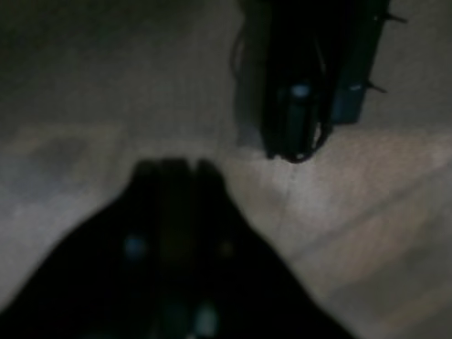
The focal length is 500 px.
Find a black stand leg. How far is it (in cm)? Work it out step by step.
Location: (320, 26)
Edge pixels: (271, 20), (381, 33)
Size in the image = √((381 − 271)² + (33 − 20)²) = 111 px
True size ≈ 12.3 cm
Distance = focal length × true size / size in the image = 500 × 12.3 / 111 = 55.4 cm
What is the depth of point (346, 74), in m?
0.59
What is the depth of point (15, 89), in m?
0.68
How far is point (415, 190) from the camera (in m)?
0.78
